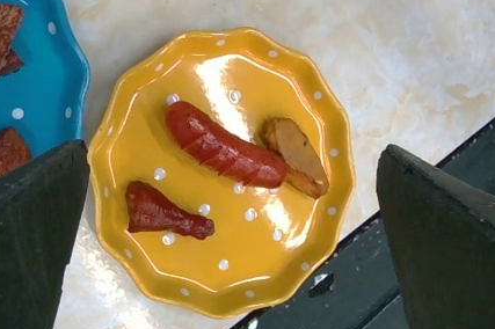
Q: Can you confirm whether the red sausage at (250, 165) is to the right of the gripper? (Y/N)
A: Y.
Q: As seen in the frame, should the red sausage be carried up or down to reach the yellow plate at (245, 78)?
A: Up.
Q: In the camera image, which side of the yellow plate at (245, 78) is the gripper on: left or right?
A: Left.
